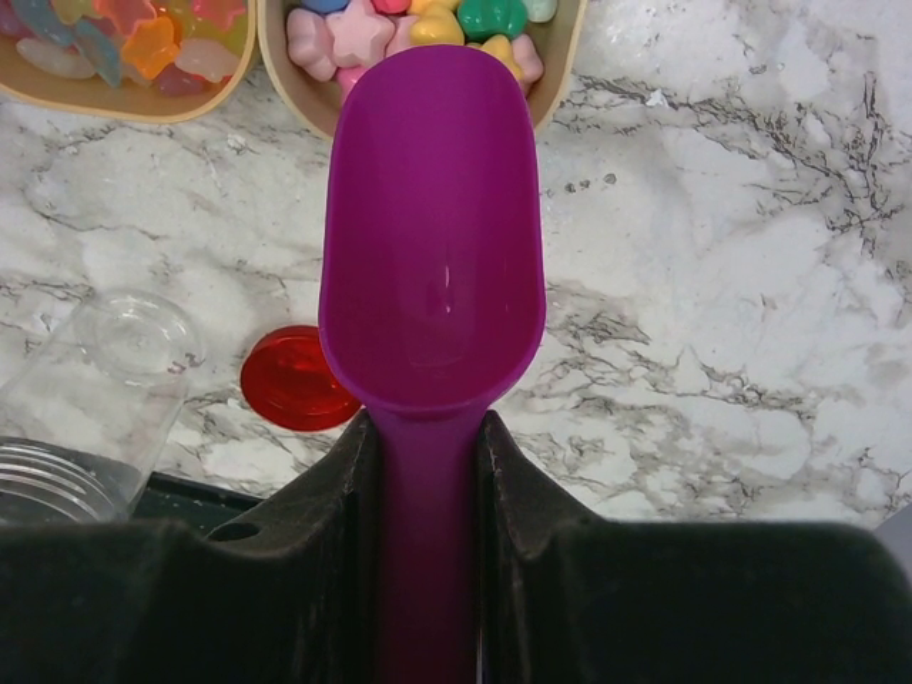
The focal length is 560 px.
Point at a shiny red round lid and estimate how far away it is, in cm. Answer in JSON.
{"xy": [289, 385], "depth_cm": 30.3}
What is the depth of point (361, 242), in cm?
16.0
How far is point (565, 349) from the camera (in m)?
0.313
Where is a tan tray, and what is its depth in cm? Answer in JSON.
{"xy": [315, 100], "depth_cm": 19.9}
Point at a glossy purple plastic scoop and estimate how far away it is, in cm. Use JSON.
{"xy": [432, 295], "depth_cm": 15.7}
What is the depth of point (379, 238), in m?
0.163
